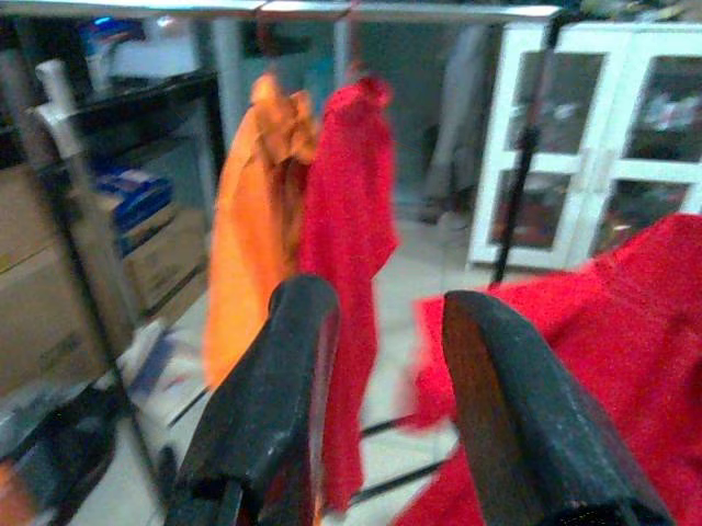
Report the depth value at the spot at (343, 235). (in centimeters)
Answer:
52.4
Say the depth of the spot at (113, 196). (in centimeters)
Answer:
108.4
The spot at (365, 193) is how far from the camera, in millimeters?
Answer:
565
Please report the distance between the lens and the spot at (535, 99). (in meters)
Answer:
0.665
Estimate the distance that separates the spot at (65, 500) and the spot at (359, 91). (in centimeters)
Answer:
90.1
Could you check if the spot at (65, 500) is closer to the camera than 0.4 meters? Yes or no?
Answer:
no
